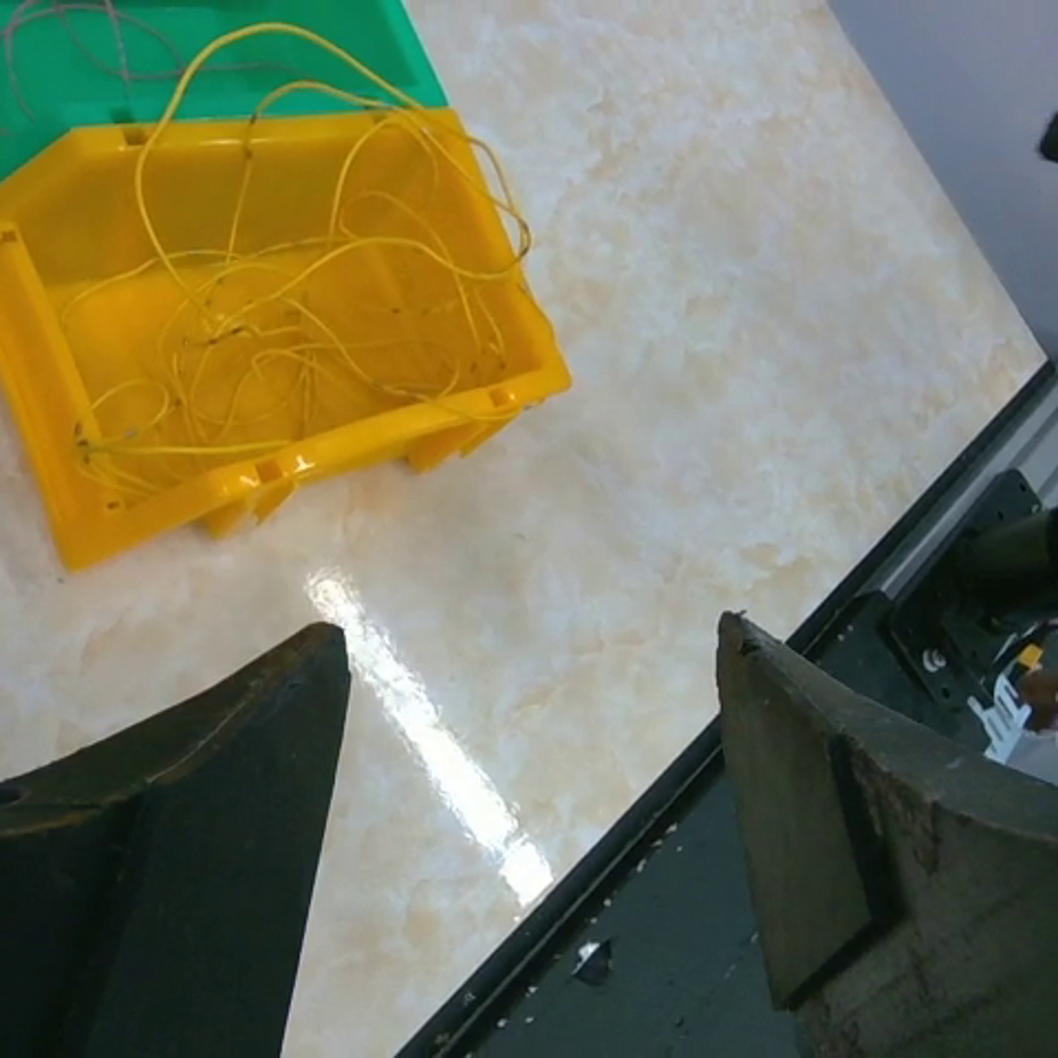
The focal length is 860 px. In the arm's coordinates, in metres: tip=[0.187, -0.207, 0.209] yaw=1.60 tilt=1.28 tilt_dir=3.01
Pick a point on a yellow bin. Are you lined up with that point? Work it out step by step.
Yellow bin: at (322, 314)
Where the gripper would land if lowered vertically: (274, 752)
Gap right in the image ≈ -0.002 m
Gap up in the image ≈ 0.181 m
Image right, in the arm's axes = (cos(yaw), sin(yaw)) = (cos(1.60), sin(1.60)) = (-0.029, 1.000)
Image up, in the arm's axes = (-sin(yaw), cos(yaw)) = (-1.000, -0.029)
Move = gap right × image right + gap up × image up = -0.002 × (-0.029, 1.000) + 0.181 × (-1.000, -0.029) = (-0.181, -0.007) m
New position = tip + move = (0.187, -0.207) + (-0.181, -0.007) = (0.006, -0.214) m
Length of the move = √((-0.181)² + (-0.007)²) = 0.181 m
Lined up (within 0.02 m)? 0.181 ≥ 0.02, so no
